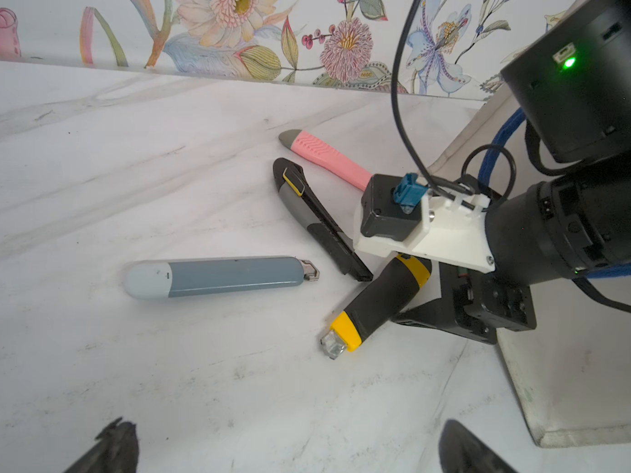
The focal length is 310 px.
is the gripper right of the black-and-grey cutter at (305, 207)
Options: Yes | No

No

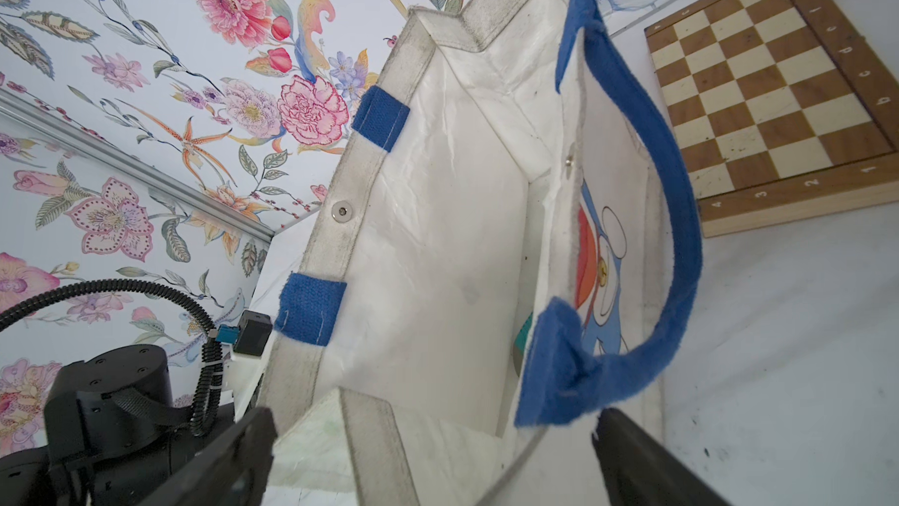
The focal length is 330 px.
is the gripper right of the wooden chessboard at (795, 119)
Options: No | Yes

No

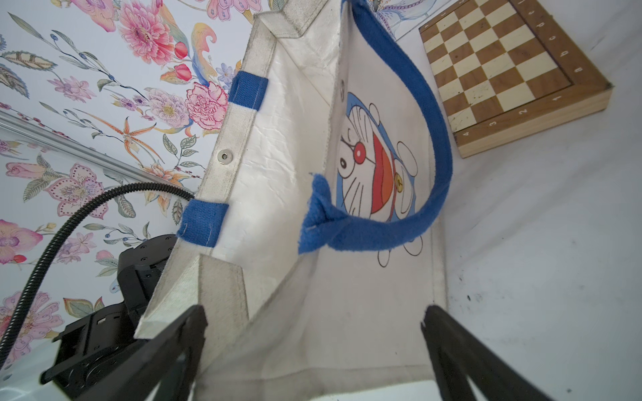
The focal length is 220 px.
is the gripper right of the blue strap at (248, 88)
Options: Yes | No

Yes

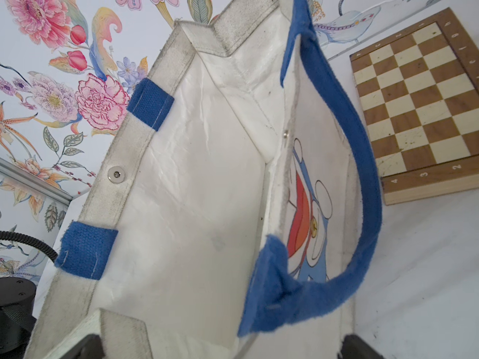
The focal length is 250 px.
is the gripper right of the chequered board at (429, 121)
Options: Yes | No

No

